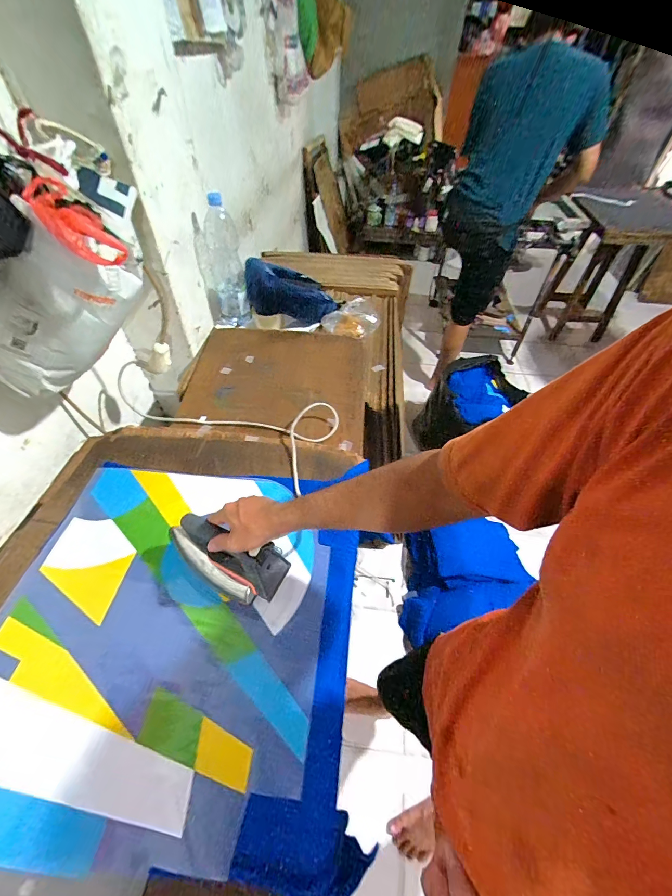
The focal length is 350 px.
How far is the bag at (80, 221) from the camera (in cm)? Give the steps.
Endpoints: (29, 181), (121, 266)
True span ≈ 16.3 cm
Span in pixels = √((121 − 29)² + (266 − 181)²) = 125 px
Depth = focal length × true span ÷ span in pixels = 350 × 16.3 ÷ 125 = 45.6 cm
